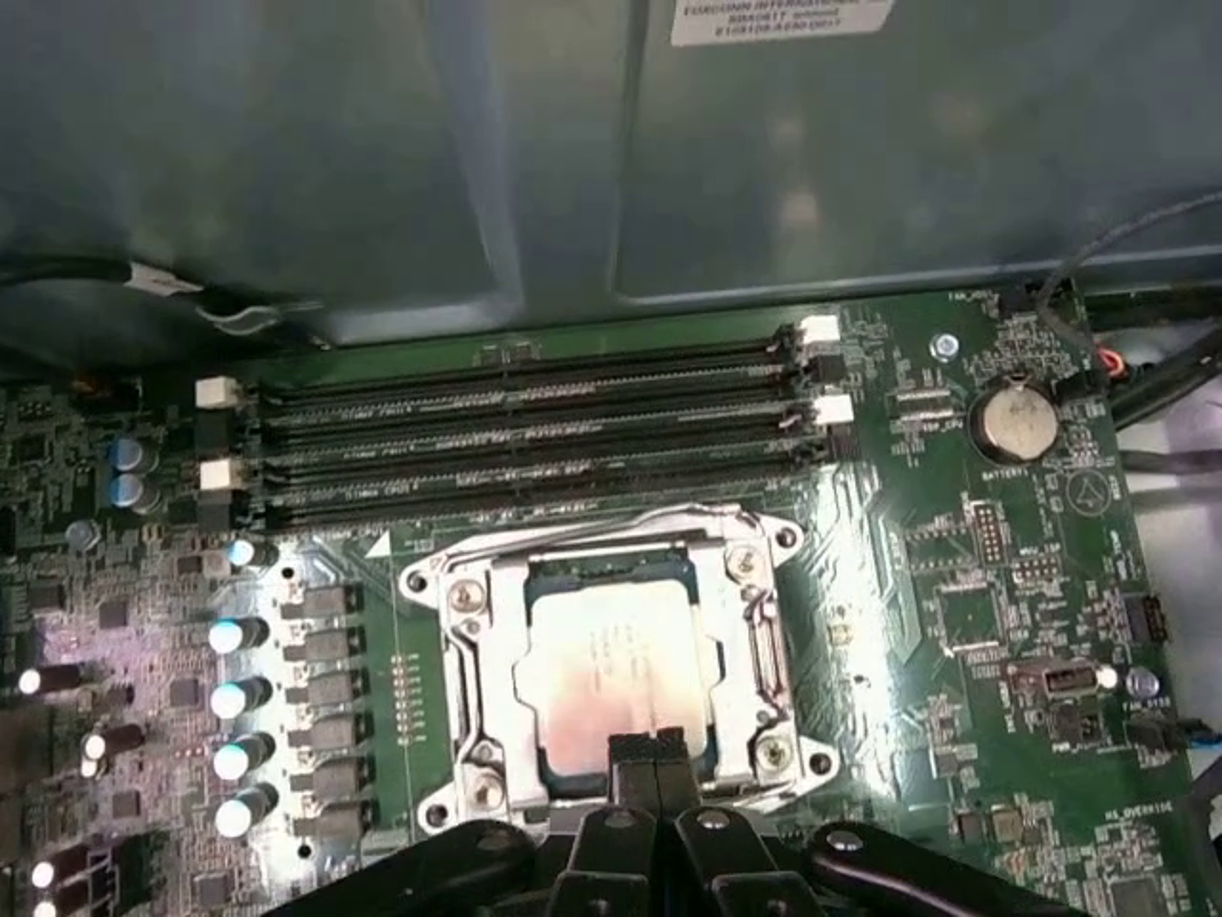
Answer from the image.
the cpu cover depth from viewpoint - 0.181 meters
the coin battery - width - 0.024 meters
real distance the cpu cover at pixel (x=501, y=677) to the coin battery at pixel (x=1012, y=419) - 0.147 meters
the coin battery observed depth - 0.198 meters
